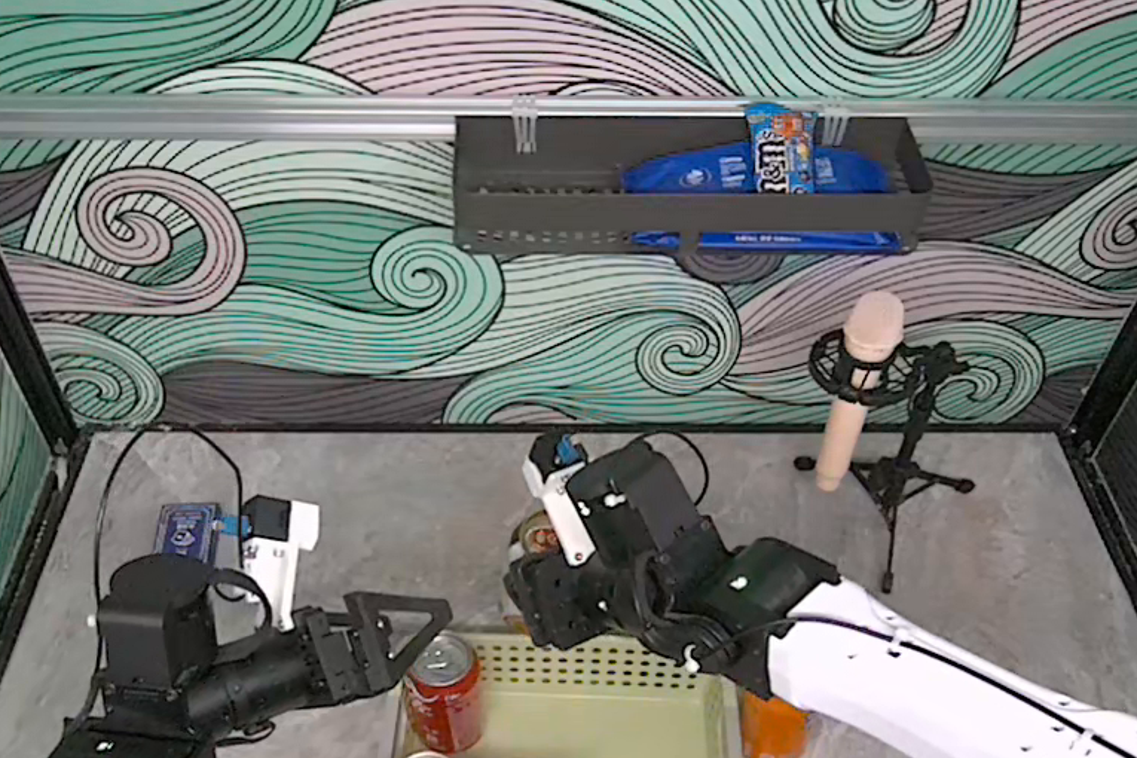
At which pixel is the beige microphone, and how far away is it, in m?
(877, 321), 0.917 m
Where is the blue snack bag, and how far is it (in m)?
(844, 170), 0.939 m
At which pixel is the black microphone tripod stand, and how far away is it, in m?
(896, 391), 0.949 m
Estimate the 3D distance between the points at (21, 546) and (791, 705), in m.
0.925
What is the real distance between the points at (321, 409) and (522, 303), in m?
0.273
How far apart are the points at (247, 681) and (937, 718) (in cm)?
40.9
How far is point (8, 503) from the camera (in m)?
1.171
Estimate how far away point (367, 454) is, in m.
1.220
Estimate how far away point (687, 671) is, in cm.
62.2
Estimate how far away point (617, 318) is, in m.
1.172
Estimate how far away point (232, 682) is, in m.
0.681
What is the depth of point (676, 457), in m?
1.219
